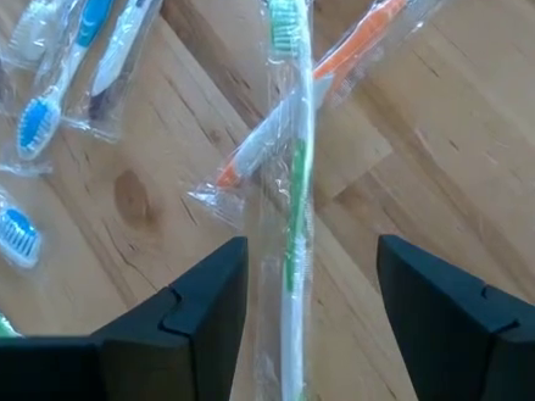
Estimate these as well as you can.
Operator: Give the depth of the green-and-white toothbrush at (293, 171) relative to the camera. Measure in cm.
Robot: About 17.0 cm.
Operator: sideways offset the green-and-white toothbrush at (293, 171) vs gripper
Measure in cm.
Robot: 0.6 cm to the left.
